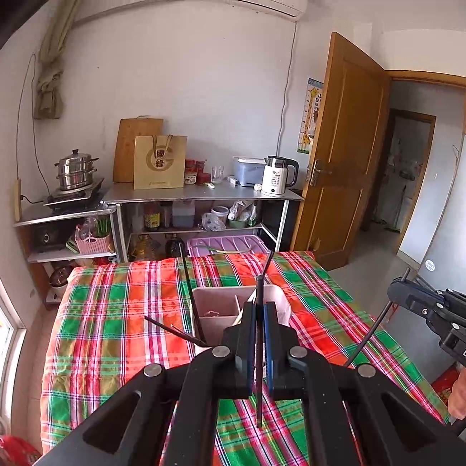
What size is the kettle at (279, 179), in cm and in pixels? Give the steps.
Physical size ≈ 23.0 cm
Edges: (278, 195), (282, 157)
Size in pixels = √((282 - 278)² + (195 - 157)²) = 38 px
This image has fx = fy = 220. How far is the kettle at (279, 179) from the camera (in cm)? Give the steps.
Distance from the camera = focal length · physical size / size in pixels = 220 · 23.0 / 38 = 133.2 cm
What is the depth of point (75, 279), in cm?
43.6
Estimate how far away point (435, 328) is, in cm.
11.7
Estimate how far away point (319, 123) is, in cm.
116.9
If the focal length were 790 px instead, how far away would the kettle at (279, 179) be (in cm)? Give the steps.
Distance from the camera = focal length · physical size / size in pixels = 790 · 23.0 / 38 = 478.2 cm
